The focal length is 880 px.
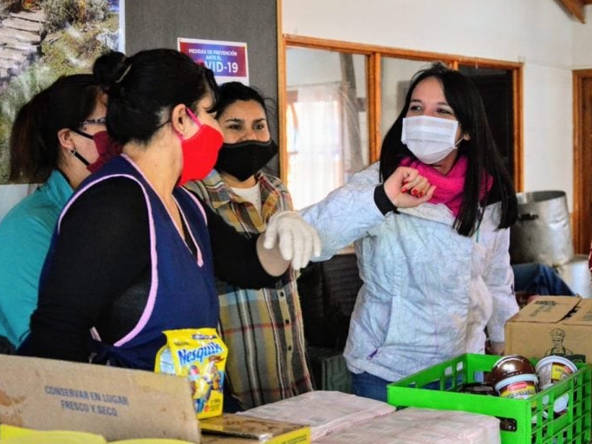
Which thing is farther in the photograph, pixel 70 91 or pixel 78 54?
pixel 78 54

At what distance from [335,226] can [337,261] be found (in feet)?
7.07

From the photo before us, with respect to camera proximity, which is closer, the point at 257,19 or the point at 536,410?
the point at 536,410

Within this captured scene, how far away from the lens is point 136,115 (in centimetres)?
157

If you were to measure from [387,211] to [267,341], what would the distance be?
65cm

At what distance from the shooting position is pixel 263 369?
2.46m

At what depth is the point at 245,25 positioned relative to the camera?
345 cm

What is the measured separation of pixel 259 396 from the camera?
2.46 metres

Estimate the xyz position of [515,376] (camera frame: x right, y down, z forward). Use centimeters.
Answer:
(41, 29, 162)

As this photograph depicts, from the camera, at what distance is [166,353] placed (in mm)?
1399

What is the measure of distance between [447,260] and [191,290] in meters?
0.91

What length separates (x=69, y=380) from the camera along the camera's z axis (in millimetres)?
1172

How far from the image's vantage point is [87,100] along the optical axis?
6.61 ft

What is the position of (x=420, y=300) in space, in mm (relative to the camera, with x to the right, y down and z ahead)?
(315, 198, 2210)

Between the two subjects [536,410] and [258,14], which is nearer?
[536,410]

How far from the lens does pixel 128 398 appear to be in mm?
1137

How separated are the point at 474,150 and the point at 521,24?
559 centimetres

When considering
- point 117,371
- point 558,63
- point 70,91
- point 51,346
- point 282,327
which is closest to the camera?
point 117,371

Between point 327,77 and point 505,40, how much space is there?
2722 mm

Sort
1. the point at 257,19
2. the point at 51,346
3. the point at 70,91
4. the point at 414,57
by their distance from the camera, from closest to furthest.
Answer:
the point at 51,346, the point at 70,91, the point at 257,19, the point at 414,57

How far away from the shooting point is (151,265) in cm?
149

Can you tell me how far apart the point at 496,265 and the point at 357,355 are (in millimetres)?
519

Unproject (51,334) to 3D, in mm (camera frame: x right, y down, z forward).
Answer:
(-382, 175, 1369)
